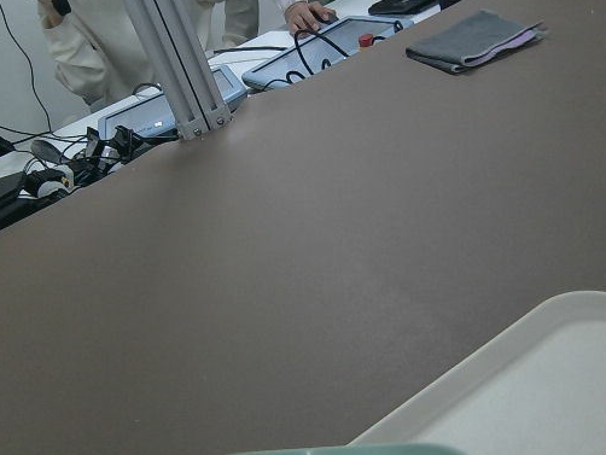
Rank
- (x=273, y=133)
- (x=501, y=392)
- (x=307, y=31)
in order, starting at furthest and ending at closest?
(x=307, y=31) > (x=273, y=133) > (x=501, y=392)

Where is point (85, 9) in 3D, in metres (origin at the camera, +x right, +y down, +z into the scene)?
(-0.585, -0.586, 1.481)

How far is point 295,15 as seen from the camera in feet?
4.29

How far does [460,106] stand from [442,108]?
0.73 inches

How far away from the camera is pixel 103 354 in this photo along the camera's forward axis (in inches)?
16.63

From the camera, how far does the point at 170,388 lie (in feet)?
1.23

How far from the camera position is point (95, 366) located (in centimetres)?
41.3

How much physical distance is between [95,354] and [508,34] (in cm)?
55.9

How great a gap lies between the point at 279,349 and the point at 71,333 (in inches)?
7.52

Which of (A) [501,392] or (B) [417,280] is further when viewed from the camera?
(B) [417,280]

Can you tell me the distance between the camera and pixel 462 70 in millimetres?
634

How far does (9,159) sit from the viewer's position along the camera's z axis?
122.4 centimetres

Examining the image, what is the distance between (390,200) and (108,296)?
0.26 metres

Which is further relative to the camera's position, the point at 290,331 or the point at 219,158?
the point at 219,158

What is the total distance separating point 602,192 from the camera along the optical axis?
15.89 inches

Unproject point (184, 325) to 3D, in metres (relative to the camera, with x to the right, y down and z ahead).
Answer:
(-0.089, 0.073, 0.422)

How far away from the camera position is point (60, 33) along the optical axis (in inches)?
54.30

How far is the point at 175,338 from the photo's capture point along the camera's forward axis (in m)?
0.41

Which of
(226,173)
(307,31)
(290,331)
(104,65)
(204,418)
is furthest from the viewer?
(104,65)

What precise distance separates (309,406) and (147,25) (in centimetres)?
47.8

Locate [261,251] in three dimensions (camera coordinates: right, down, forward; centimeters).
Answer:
(-3.5, 2.0, 46.9)

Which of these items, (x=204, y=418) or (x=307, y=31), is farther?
(x=307, y=31)

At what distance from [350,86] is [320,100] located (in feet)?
0.15
